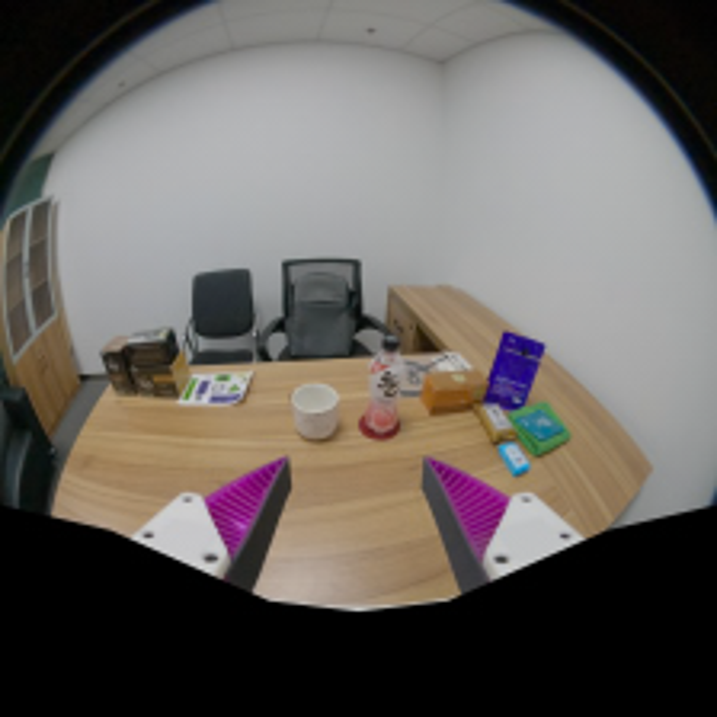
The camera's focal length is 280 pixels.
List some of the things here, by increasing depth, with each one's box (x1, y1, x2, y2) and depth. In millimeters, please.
small blue packet: [499, 442, 531, 477], 484 mm
clear plastic bottle: [362, 336, 403, 439], 492 mm
dark brown box: [125, 326, 179, 368], 531 mm
small blue packet: [515, 410, 563, 442], 557 mm
brown cardboard box: [131, 352, 189, 397], 566 mm
green packet: [509, 403, 570, 455], 586 mm
white cup: [291, 384, 339, 439], 593 mm
brown cardboard box: [423, 371, 487, 413], 600 mm
purple pouch: [483, 333, 544, 410], 614 mm
black office chair: [259, 259, 391, 362], 1330 mm
black office chair: [186, 269, 259, 365], 1441 mm

